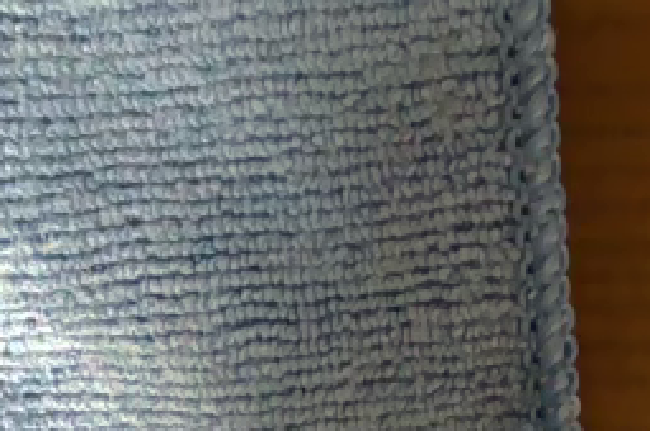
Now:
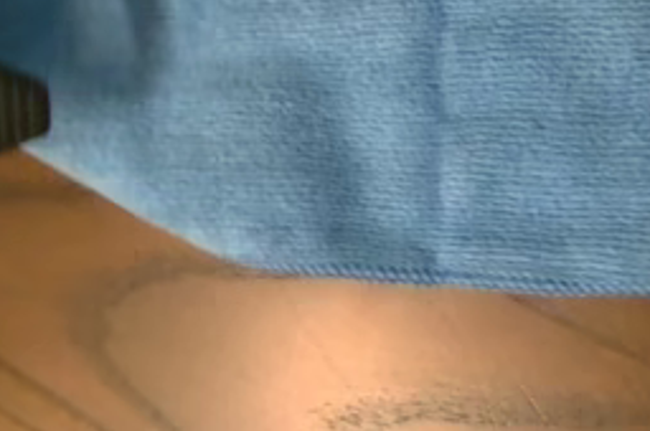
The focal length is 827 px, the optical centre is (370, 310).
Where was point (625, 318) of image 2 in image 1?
out of view
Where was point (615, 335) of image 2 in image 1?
out of view
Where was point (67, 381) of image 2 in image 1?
out of view
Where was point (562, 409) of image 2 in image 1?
out of view
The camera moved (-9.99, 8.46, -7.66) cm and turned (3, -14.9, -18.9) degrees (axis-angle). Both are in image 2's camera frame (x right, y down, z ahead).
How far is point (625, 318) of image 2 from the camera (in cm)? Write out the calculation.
Same point in image 1: out of view, so can't triangulate
Depth by eye ~ 19.9 cm
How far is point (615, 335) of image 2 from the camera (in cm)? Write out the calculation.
Same point in image 1: out of view, so can't triangulate
Depth by eye ~ 20.1 cm
